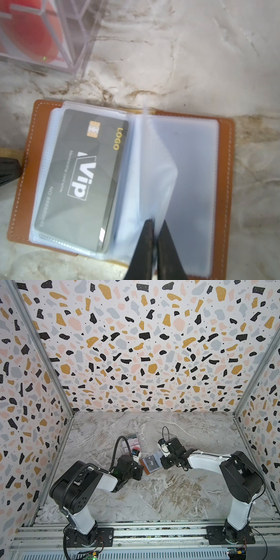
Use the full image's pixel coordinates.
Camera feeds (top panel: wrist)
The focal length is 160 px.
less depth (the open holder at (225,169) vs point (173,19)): The open holder at (225,169).
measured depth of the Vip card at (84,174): 11.5 centimeters.
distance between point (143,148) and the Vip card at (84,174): 4.4 centimeters.
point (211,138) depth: 10.7 centimeters.
